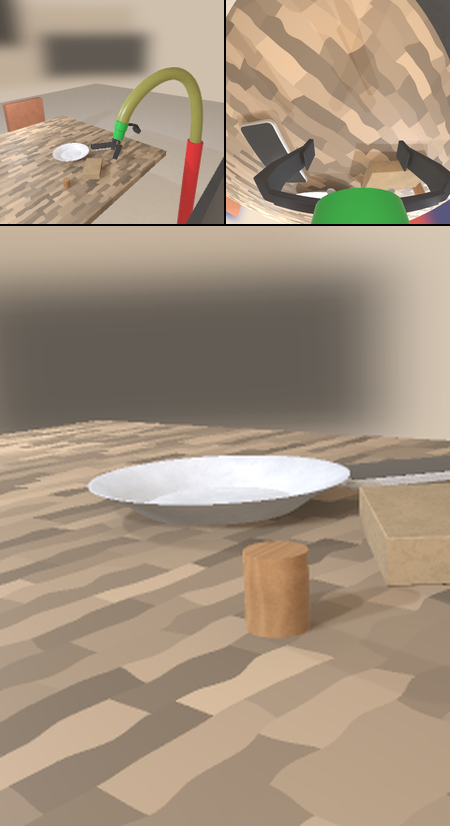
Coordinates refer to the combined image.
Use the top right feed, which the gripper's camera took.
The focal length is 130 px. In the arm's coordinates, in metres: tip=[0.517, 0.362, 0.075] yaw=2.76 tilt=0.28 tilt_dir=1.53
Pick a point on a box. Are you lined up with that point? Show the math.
Box: at (388, 176)
Going straight down, the gripper lands at: (353, 134)
Error right in the image: about 0.061 m
Error up in the image: about -0.079 m
Image right, in the arm's axes = (cos(yaw), sin(yaw)) = (cos(2.76), sin(2.76)) = (-0.928, 0.372)
Image up, in the arm's axes = (-sin(yaw), cos(yaw)) = (-0.372, -0.928)
Move = error right * image right + error up * image up = 0.061 * (-0.928, 0.372) + (-0.079) * (-0.372, -0.928) = (-0.027, 0.096) m
Target = tip + move = (0.517, 0.362) + (-0.027, 0.096) = (0.490, 0.458) m
Length of the move = sqrt((-0.027)^2 + 0.096^2) = 0.100 m
Lined up (within 0.02 m)? 0.100 >= 0.02, so no
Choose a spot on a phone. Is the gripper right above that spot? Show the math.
Phone: at (268, 144)
Going straight down, the gripper lands at: (353, 134)
Error right in the image: about -0.130 m
Error up in the image: about -0.011 m
Image right, in the arm's axes = (cos(yaw), sin(yaw)) = (cos(2.76), sin(2.76)) = (-0.928, 0.372)
Image up, in the arm's axes = (-sin(yaw), cos(yaw)) = (-0.372, -0.928)
Move = error right * image right + error up * image up = -0.130 * (-0.928, 0.372) + (-0.011) * (-0.372, -0.928) = (0.125, -0.038) m
Target = tip + move = (0.517, 0.362) + (0.125, -0.038) = (0.642, 0.324) m
Length of the move = sqrt(0.125^2 + (-0.038)^2) = 0.131 m
Lined up (within 0.02 m)? 0.131 >= 0.02, so no
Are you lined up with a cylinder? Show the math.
Cylinder: at (418, 189)
Going straight down, the gripper lands at: (353, 134)
Error right in the image: about 0.183 m
Error up in the image: about -0.204 m
Image right, in the arm's axes = (cos(yaw), sin(yaw)) = (cos(2.76), sin(2.76)) = (-0.928, 0.372)
Image up, in the arm's axes = (-sin(yaw), cos(yaw)) = (-0.372, -0.928)
Move = error right * image right + error up * image up = 0.183 * (-0.928, 0.372) + (-0.204) * (-0.372, -0.928) = (-0.094, 0.257) m
Target = tip + move = (0.517, 0.362) + (-0.094, 0.257) = (0.423, 0.619) m
Length of the move = sqrt((-0.094)^2 + 0.257^2) = 0.274 m
Lined up (within 0.02 m)? 0.274 >= 0.02, so no
